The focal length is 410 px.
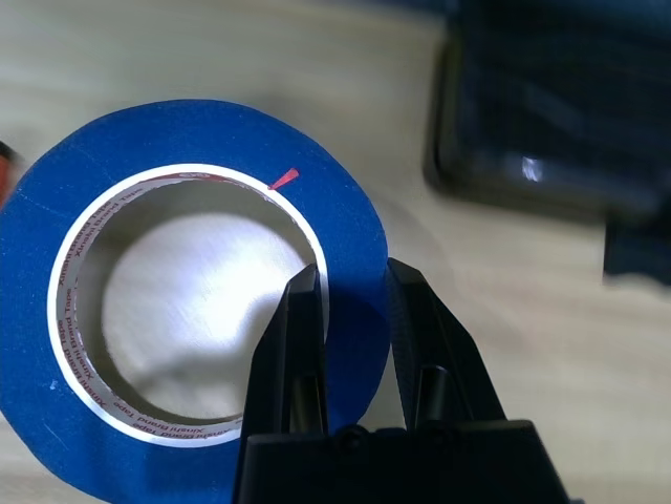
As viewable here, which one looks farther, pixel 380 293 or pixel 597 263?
pixel 597 263

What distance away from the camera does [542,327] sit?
0.196m

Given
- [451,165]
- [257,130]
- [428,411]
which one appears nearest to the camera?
[428,411]

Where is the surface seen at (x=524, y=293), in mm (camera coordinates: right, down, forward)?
(94, 20, 199)

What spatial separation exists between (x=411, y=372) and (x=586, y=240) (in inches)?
6.68

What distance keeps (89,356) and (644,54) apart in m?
0.287

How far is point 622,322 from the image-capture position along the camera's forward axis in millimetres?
204

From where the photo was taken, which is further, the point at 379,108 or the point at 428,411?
the point at 379,108

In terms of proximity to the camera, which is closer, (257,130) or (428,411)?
(428,411)

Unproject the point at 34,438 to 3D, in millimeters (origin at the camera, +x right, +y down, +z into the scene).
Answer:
(-87, 54, 119)

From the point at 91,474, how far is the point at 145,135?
0.336 feet

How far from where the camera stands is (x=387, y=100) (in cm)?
20.2

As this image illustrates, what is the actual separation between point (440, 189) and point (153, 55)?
0.145 m

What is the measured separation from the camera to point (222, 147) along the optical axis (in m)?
0.129

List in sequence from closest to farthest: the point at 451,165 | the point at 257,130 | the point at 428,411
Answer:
the point at 428,411
the point at 257,130
the point at 451,165

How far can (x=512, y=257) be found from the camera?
0.665 ft

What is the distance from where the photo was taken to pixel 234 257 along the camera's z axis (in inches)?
6.29

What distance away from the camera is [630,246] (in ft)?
0.706

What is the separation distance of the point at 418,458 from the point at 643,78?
0.231 metres

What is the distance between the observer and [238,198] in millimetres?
156

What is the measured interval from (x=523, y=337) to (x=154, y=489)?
0.535 ft

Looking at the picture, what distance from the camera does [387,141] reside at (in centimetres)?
19.9

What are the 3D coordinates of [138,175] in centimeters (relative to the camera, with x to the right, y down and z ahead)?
(-5.9, -2.3, 12.6)
